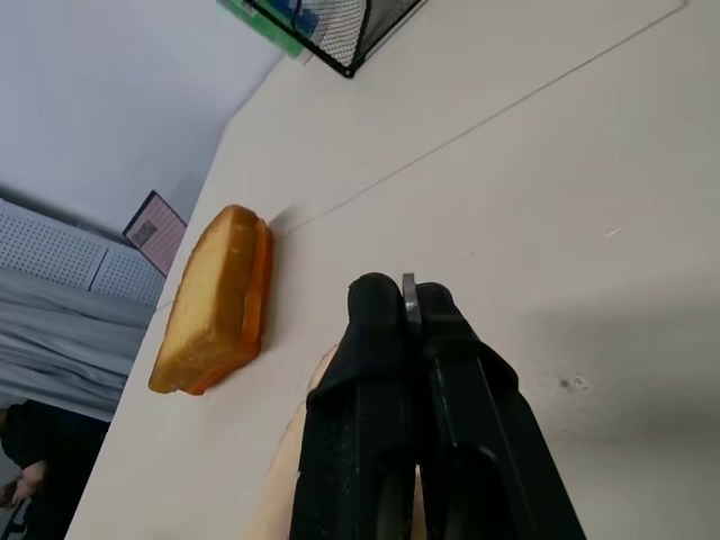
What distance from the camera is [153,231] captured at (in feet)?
3.450

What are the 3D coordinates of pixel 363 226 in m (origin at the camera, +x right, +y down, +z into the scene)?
(0.006, -0.026, 0.265)

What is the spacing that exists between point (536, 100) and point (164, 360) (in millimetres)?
284

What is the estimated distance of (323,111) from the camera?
0.413m

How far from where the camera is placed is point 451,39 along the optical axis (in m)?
0.273

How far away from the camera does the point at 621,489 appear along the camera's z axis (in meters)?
0.110

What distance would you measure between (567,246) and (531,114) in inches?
2.83

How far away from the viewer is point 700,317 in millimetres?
111

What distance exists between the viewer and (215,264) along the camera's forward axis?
12.44 inches

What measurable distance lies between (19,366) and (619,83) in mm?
1440

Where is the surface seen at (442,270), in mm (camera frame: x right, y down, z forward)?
(38, 0, 193)

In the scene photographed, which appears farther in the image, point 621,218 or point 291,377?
point 291,377

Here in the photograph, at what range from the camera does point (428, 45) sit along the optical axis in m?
0.296

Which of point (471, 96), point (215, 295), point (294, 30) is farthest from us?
point (294, 30)

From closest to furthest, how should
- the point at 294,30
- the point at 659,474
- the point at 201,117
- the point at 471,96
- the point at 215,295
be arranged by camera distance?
the point at 659,474
the point at 471,96
the point at 215,295
the point at 294,30
the point at 201,117

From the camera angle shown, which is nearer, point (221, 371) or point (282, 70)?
point (221, 371)

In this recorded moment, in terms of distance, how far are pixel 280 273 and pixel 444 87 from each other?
17.3 centimetres

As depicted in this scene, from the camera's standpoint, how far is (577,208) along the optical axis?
15.2 centimetres

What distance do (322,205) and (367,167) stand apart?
51 millimetres

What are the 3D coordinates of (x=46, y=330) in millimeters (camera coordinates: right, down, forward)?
(-841, 161, 1205)

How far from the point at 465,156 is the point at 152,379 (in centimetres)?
27.3

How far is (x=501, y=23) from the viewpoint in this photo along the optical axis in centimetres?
23.7

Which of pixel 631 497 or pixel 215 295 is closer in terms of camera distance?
pixel 631 497
